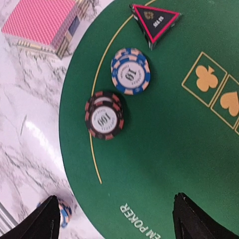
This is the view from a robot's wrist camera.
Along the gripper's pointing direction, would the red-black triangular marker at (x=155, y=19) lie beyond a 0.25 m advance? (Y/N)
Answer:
N
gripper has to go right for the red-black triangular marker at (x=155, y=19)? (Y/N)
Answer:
Y
